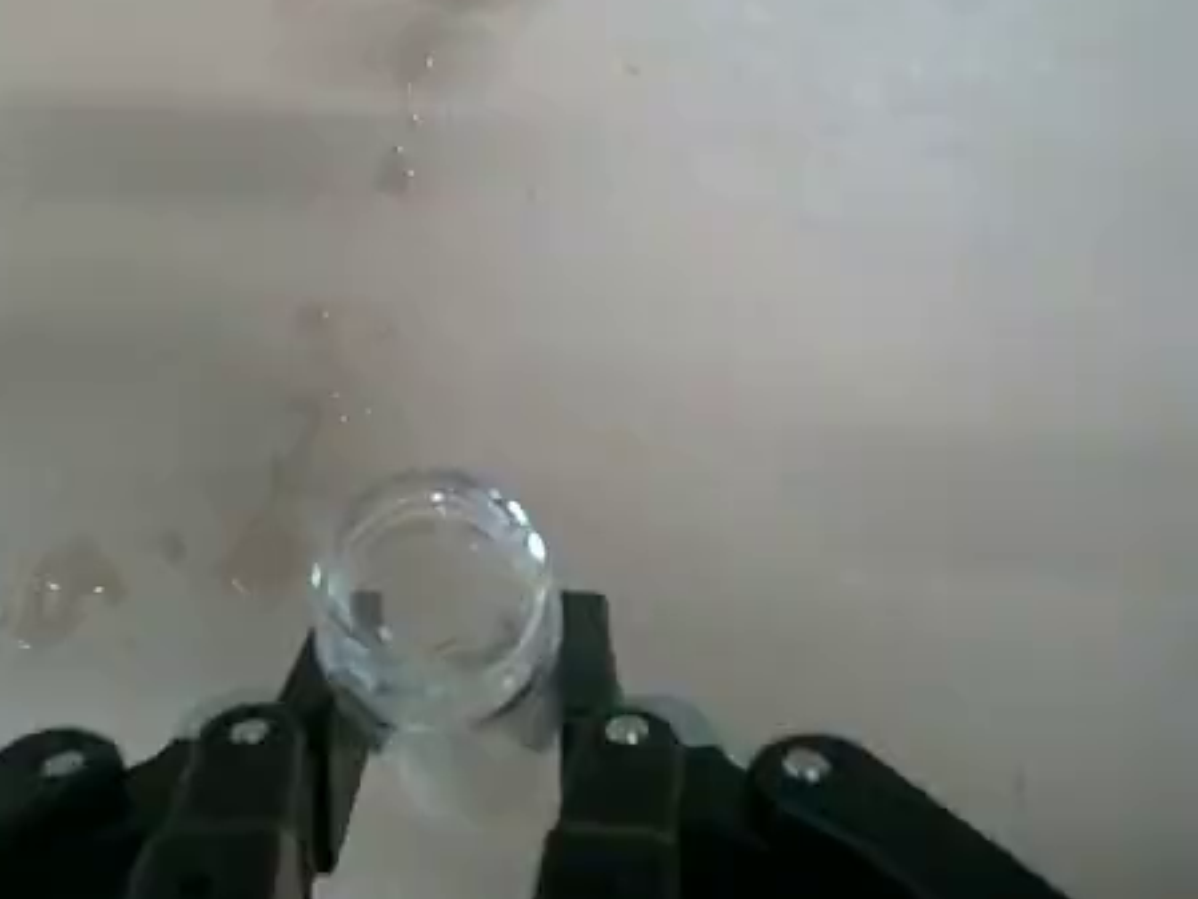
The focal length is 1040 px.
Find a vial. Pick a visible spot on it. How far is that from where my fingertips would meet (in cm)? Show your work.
Where the fingertips would meet: pixel (470, 647), depth: about 15.6 cm
Vial: pixel (436, 596), depth: about 12.8 cm
Forward = object depth - fingertip depth = 12.8 - 15.6 = -2.8 cm
Right of the fingertips: about -0.3 cm
Down from the fingertips: about -1.5 cm
Total distance = sqrt(forward^2 + right^2 + down^2) = sqrt((-2.8)^2 + (-0.3)^2 + (-1.5)^2) = 3.2 cm
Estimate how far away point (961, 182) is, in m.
0.327
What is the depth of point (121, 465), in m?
0.300
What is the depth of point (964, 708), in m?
0.266
